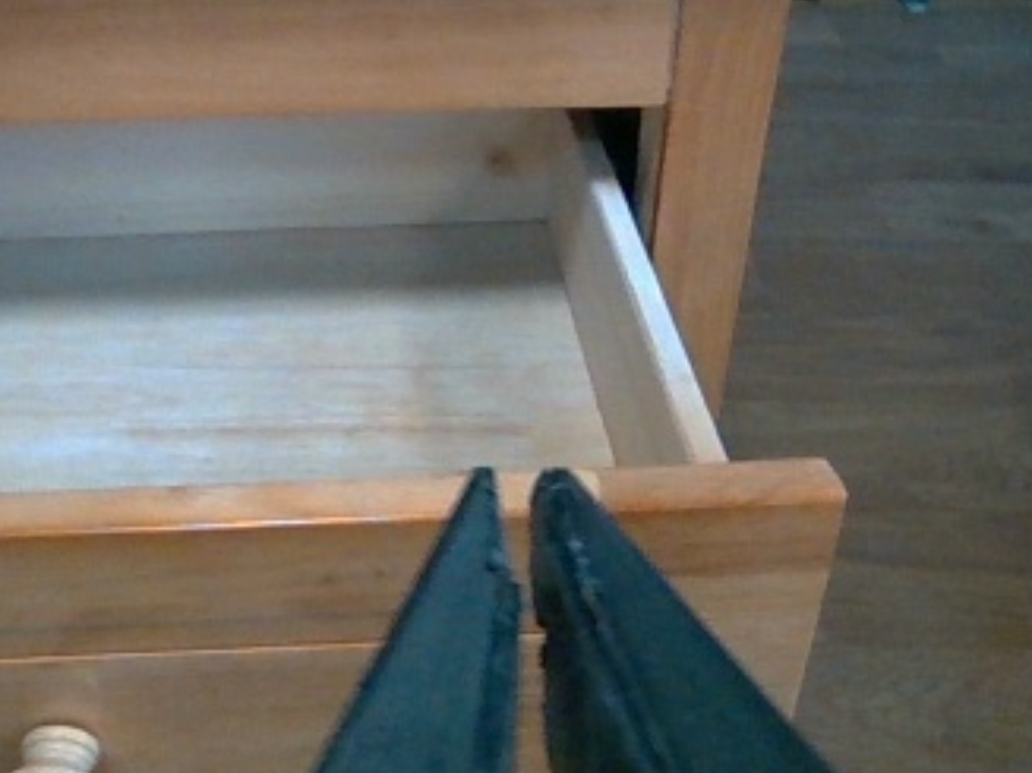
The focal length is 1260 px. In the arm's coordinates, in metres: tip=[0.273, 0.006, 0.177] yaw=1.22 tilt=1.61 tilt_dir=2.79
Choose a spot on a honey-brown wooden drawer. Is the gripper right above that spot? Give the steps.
Honey-brown wooden drawer: at (105, 692)
Going straight down, the gripper lands: below the image
Offset right in the image ≈ -0.082 m
Offset up in the image ≈ 0.133 m
Image right, in the arm's axes = (cos(yaw), sin(yaw)) = (cos(1.22), sin(1.22)) = (0.344, 0.939)
Image up, in the arm's axes = (-sin(yaw), cos(yaw)) = (-0.939, 0.344)
Move = offset right * image right + offset up * image up = -0.082 * (0.344, 0.939) + 0.133 * (-0.939, 0.344) = (-0.153, -0.031) m
New position = tip + move = (0.273, 0.006) + (-0.153, -0.031) = (0.120, -0.025) m
Length of the move = sqrt((-0.153)^2 + (-0.031)^2) = 0.156 m
Lined up (within 0.02 m)? 0.156 >= 0.02, so no
